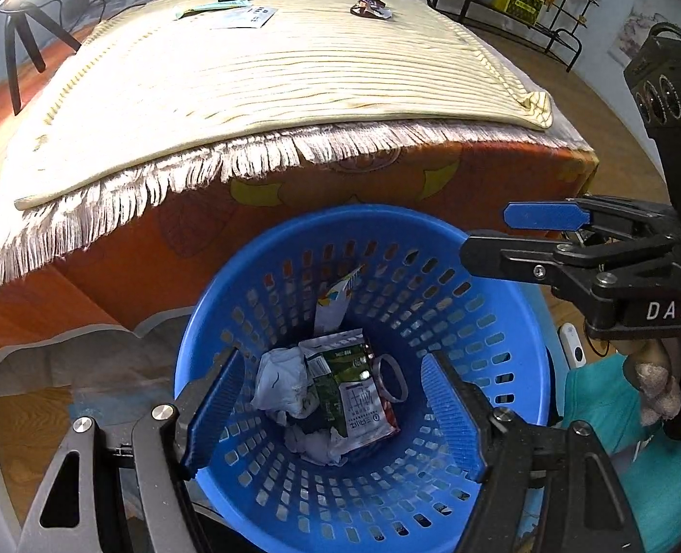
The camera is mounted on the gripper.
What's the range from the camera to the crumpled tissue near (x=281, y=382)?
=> Maybe 31.8 cm.
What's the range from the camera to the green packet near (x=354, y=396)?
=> Maybe 33.4 cm.
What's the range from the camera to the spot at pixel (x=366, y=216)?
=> Maybe 20.6 cm.
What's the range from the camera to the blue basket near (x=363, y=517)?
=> Maybe 18.1 cm.
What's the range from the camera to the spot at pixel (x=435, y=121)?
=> Maybe 19.1 cm.
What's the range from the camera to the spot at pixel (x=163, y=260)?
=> Maybe 18.2 cm.
